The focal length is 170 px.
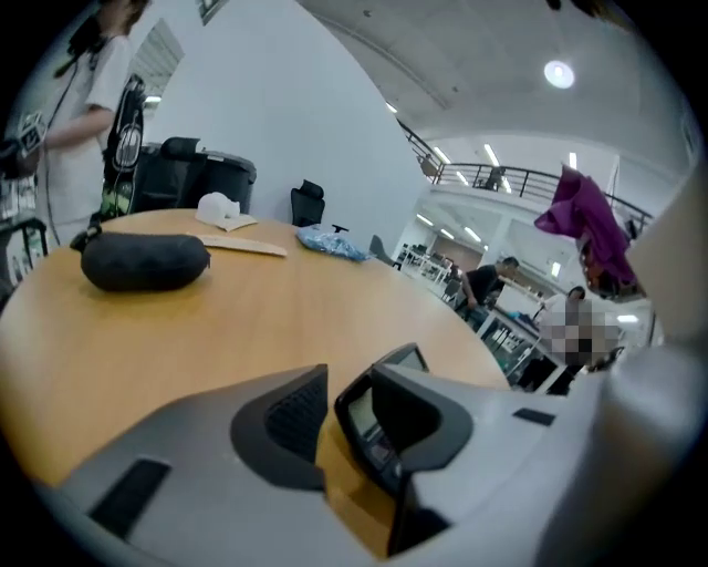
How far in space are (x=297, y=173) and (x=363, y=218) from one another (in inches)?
44.41

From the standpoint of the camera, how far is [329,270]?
1.273 ft

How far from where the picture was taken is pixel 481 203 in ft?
9.56

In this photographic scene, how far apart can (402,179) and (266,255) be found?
273.1 cm

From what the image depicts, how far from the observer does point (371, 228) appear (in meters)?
2.56

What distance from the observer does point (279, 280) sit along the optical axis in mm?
259

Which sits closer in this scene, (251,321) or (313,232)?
(251,321)

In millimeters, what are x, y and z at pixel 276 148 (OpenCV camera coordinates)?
(-841, -1490, 1483)

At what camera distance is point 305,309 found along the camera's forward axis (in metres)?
0.22

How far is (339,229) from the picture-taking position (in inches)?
77.42

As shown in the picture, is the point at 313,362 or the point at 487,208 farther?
the point at 487,208

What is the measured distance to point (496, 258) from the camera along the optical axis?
2.51m

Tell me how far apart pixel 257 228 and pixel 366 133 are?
2269 millimetres

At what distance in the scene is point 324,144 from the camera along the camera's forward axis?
5.472 feet

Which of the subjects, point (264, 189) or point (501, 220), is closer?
point (264, 189)

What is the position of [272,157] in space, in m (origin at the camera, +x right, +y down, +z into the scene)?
(-0.883, -1.398, 1.522)

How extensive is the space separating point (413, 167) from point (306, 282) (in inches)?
115.79
